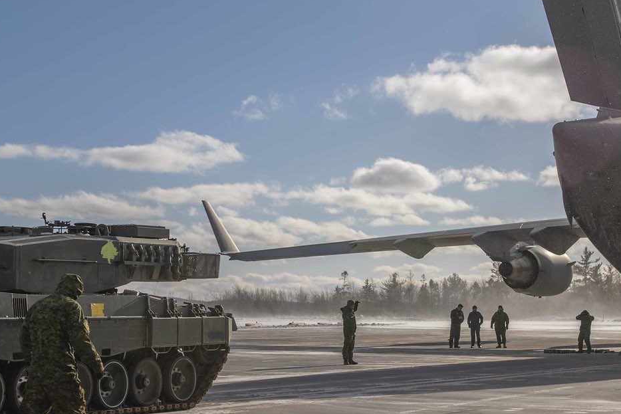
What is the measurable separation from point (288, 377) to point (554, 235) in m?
14.0

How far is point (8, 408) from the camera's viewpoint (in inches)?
515

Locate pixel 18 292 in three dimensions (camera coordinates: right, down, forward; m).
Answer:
(-3.75, 1.09, 13.70)

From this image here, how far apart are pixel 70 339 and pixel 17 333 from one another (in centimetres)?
456

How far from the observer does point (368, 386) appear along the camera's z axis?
18.6m

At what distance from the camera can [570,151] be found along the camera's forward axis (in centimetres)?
2273

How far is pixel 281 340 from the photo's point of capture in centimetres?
4179

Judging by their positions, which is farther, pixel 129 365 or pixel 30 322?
pixel 129 365

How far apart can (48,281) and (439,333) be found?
3908 cm

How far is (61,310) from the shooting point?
887 centimetres

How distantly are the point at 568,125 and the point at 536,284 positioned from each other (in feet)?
23.8

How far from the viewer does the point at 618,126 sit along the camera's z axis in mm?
22254

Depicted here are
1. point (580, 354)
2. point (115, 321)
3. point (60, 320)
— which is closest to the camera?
point (60, 320)

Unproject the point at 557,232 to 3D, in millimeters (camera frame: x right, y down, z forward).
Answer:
(7338, 798, 32506)

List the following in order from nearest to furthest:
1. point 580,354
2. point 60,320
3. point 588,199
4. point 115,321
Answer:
point 60,320, point 115,321, point 588,199, point 580,354

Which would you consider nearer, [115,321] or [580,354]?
[115,321]

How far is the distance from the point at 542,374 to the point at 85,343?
589 inches

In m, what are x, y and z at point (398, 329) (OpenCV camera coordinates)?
(5.23, 7.30, 64.16)

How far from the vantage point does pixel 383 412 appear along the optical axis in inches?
559

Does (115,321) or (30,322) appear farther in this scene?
(115,321)

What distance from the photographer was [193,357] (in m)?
15.6

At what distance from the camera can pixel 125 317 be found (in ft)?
46.3

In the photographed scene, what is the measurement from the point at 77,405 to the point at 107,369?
5.53 m
